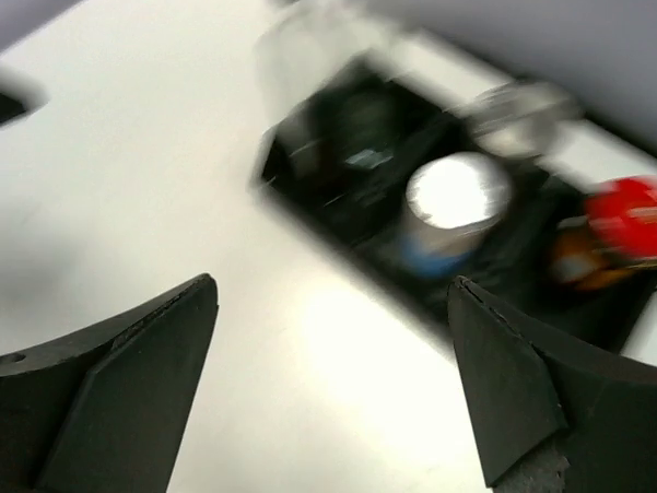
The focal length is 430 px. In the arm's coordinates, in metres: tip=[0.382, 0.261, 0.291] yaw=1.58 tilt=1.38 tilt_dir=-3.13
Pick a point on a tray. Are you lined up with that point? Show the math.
Tray: pixel (506, 266)
Spot straight below the gripper: (348, 396)
Error right in the picture ~ 0.135 m
Error up in the picture ~ 0.095 m
Picture right, in the arm's axes = (cos(yaw), sin(yaw)) = (cos(1.58), sin(1.58)) = (-0.009, 1.000)
Picture up, in the arm's axes = (-sin(yaw), cos(yaw)) = (-1.000, -0.009)
Move = error right * picture right + error up * picture up = 0.135 * (-0.009, 1.000) + 0.095 * (-1.000, -0.009) = (-0.096, 0.134) m
Target = tip + move = (0.382, 0.261) + (-0.096, 0.134) = (0.286, 0.395) m
Distance to move = sqrt((-0.096)**2 + 0.134**2) = 0.165 m
Lined up (within 0.02 m)? 0.165 >= 0.02, so no
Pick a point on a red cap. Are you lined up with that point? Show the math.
Red cap: pixel (632, 214)
Spot straight below the gripper: (348, 396)
Error right in the picture ~ 0.204 m
Error up in the picture ~ 0.103 m
Picture right, in the arm's axes = (cos(yaw), sin(yaw)) = (cos(1.58), sin(1.58)) = (-0.009, 1.000)
Picture up, in the arm's axes = (-sin(yaw), cos(yaw)) = (-1.000, -0.009)
Move = error right * picture right + error up * picture up = 0.204 * (-0.009, 1.000) + 0.103 * (-1.000, -0.009) = (-0.105, 0.203) m
Target = tip + move = (0.382, 0.261) + (-0.105, 0.203) = (0.277, 0.464) m
Distance to move = sqrt((-0.105)**2 + 0.203**2) = 0.229 m
Lined up (within 0.02 m)? 0.229 >= 0.02, so no
